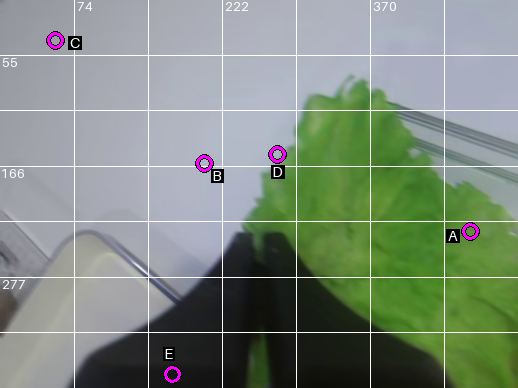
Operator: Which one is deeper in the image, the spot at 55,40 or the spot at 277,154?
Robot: the spot at 55,40
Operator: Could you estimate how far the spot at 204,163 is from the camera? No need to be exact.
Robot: 29 centimeters
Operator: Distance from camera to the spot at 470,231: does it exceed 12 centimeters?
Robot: yes
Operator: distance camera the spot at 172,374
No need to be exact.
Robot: 5 centimeters
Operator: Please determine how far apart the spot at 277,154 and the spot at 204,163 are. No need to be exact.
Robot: 6 centimeters
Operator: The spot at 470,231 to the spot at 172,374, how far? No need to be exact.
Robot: 16 centimeters
